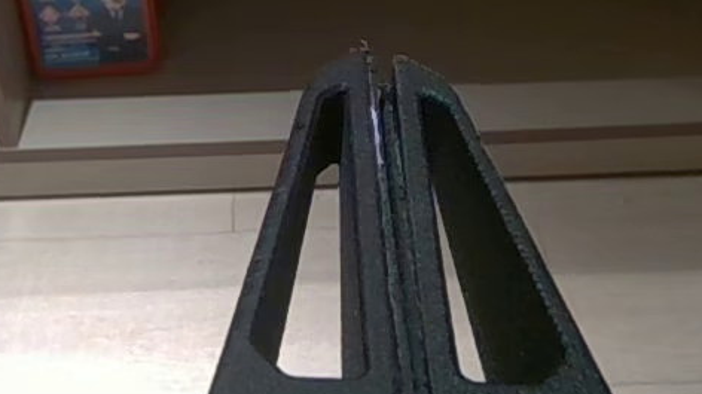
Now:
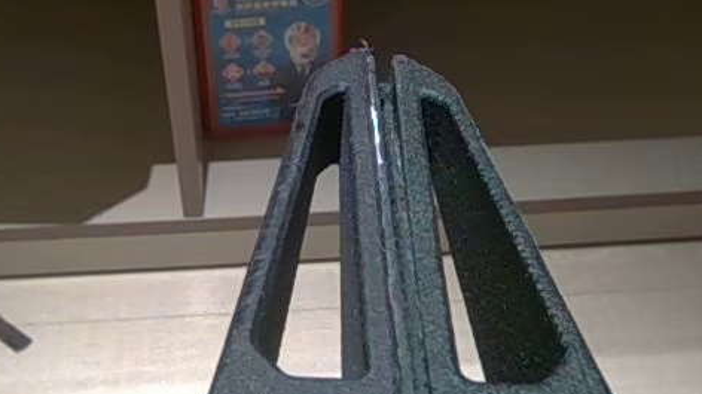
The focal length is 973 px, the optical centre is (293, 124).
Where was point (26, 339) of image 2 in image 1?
out of view
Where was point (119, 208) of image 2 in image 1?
out of view
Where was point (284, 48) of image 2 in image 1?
out of view
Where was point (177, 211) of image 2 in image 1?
out of view
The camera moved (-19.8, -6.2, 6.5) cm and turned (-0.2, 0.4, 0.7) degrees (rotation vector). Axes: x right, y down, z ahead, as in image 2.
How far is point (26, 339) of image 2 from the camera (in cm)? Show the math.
In image 1: out of view, so can't triangulate
Estimated depth: about 88.3 cm
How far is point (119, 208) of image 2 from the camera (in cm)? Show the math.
In image 1: out of view, so can't triangulate
Estimated depth: about 90.1 cm
